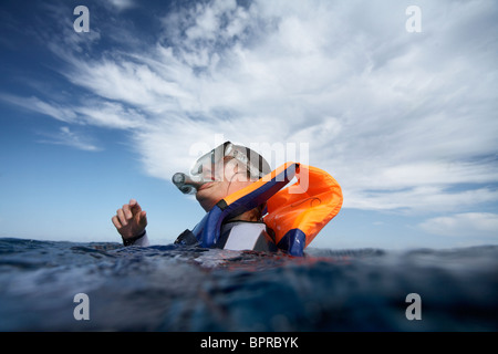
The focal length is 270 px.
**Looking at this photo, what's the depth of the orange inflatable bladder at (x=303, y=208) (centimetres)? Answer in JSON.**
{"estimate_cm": 71.1}

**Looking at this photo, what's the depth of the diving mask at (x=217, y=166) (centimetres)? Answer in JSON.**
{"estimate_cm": 79.5}

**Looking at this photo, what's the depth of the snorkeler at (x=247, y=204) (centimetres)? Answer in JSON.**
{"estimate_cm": 68.4}

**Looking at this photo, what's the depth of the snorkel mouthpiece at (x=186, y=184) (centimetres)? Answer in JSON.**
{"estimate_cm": 74.4}

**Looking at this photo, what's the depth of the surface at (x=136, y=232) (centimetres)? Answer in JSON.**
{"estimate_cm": 69.5}

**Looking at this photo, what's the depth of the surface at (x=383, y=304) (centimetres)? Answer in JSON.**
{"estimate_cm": 32.7}

